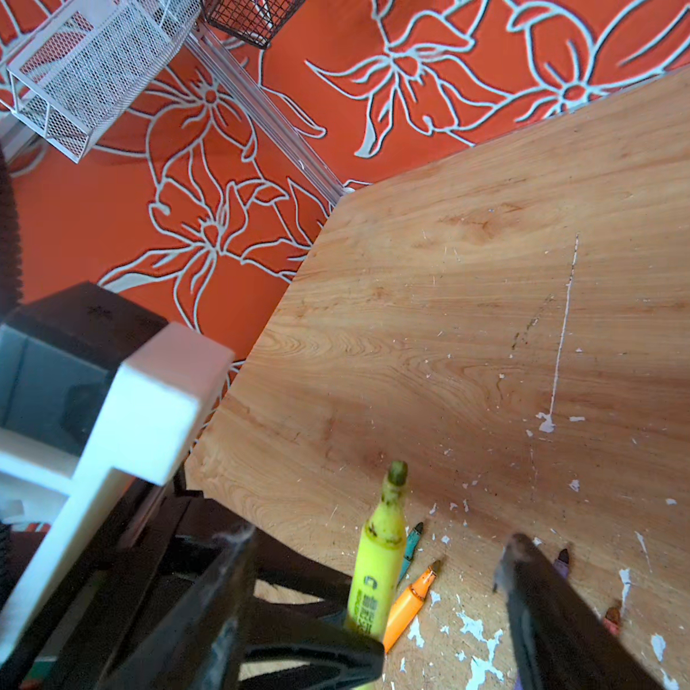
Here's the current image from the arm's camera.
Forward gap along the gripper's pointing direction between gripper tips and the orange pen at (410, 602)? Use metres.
0.10 m
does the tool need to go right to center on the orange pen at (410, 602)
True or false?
True
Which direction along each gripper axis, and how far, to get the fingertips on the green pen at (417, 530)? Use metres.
Right 0.03 m, down 0.17 m, forward 0.14 m
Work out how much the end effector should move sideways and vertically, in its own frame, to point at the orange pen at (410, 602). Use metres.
Right 0.02 m, down 0.19 m
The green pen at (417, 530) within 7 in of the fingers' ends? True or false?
False
